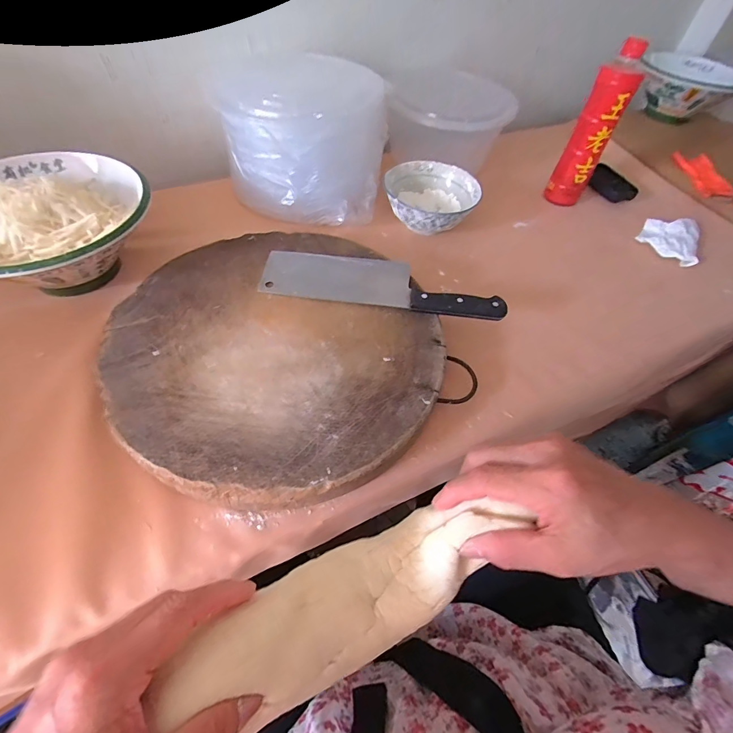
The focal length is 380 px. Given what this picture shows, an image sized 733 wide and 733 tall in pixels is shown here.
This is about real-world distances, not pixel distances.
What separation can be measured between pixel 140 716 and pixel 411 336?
35.4 centimetres

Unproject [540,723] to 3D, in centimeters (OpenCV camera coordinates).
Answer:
(11.9, 24.4, 25.7)

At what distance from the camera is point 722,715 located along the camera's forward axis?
181 mm

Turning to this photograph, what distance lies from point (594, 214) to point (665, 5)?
691 millimetres

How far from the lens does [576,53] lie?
2.994 feet

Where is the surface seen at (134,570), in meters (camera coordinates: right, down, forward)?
(-0.190, 0.167, 0.308)

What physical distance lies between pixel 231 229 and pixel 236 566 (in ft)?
1.569

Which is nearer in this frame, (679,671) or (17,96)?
(679,671)

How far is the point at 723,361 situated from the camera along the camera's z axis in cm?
67.9

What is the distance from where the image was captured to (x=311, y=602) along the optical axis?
0.718 feet

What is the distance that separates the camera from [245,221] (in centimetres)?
59.5

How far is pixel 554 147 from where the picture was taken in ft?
2.173

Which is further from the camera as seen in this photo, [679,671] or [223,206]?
[223,206]

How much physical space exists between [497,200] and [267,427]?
582 millimetres

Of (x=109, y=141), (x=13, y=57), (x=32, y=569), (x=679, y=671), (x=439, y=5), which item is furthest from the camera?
(x=439, y=5)

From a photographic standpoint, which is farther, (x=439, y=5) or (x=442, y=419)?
(x=439, y=5)

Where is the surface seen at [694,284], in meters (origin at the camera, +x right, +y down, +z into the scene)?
(0.560, -0.140, 0.644)

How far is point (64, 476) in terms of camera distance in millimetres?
344

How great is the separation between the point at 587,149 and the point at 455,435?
1.797ft

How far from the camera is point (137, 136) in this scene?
2.004 ft

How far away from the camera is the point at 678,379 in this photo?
2.480 ft

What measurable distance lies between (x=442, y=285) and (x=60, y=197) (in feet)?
1.553

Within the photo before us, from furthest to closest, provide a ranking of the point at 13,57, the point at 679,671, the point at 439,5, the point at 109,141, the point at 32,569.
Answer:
the point at 439,5
the point at 109,141
the point at 13,57
the point at 32,569
the point at 679,671
